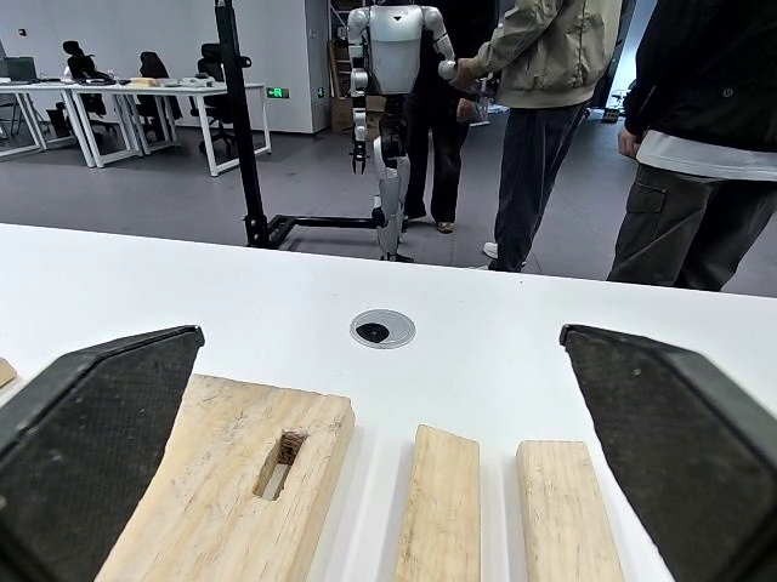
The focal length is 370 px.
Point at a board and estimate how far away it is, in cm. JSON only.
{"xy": [441, 526], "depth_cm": 16.9}
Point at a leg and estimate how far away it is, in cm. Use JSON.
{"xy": [668, 203], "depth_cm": 94.5}
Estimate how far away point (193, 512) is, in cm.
16.7
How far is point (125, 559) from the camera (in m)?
0.149
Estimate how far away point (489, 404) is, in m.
0.260
